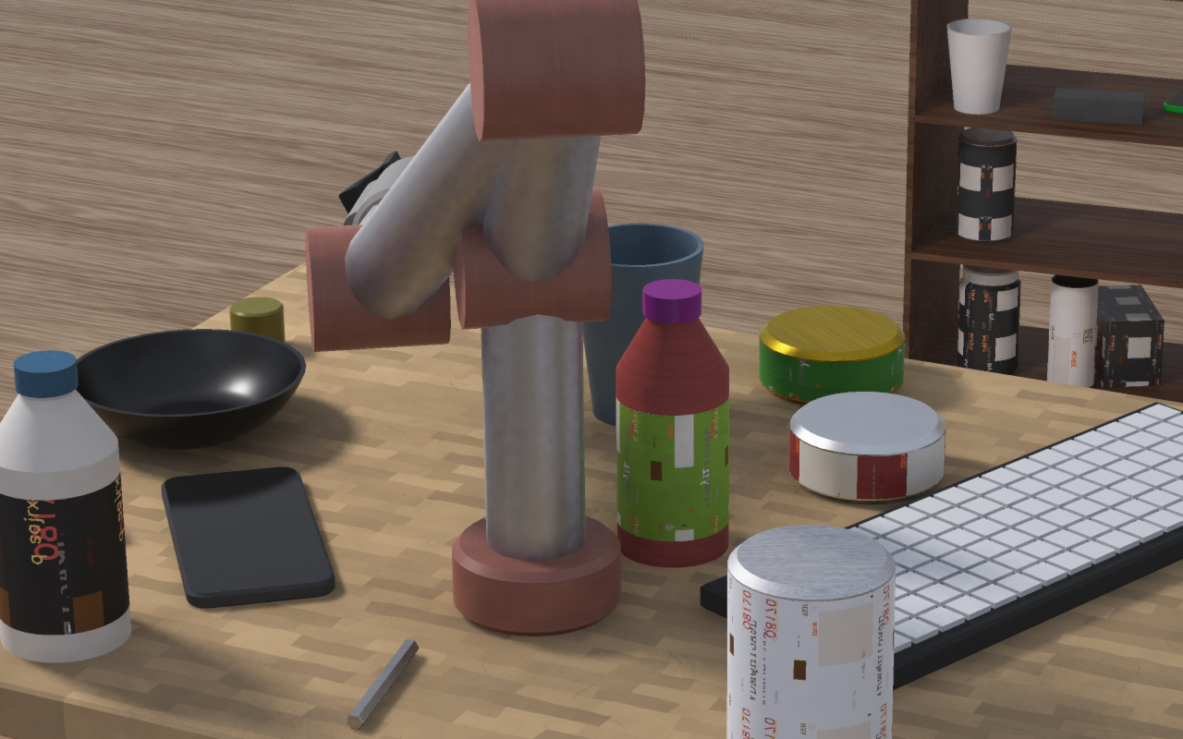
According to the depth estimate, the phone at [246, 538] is 1.70 m from the camera.
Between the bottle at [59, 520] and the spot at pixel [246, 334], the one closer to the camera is the bottle at [59, 520].
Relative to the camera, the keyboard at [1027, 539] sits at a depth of 1.67 m.
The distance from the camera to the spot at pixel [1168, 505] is 1.71 m.
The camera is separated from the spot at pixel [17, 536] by 1.57 m.
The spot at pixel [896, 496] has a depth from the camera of 1.75 m.
